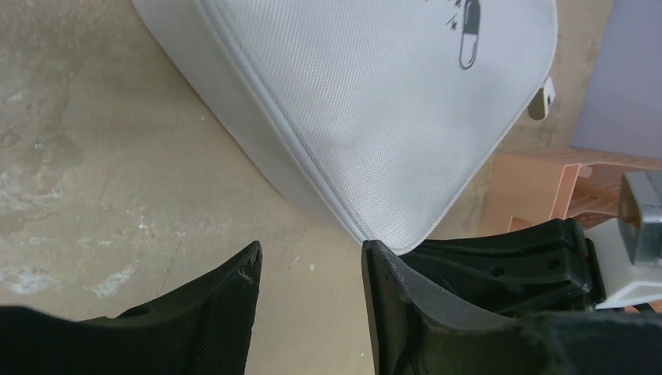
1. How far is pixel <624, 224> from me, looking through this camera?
The camera is 20.0cm from pixel <624, 224>.
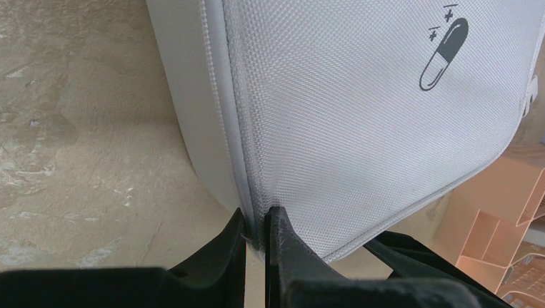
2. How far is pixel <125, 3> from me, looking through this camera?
The camera is 15.7cm from pixel <125, 3>.
